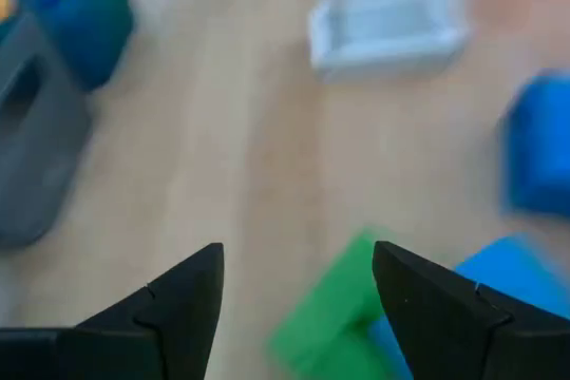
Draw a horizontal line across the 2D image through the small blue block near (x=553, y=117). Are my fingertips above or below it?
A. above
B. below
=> B. below
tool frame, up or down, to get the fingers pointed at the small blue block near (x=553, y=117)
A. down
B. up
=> B. up
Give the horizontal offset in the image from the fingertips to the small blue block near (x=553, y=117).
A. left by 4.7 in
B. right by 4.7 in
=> B. right by 4.7 in
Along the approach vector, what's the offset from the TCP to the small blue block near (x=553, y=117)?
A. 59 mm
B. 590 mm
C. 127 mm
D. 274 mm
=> A. 59 mm
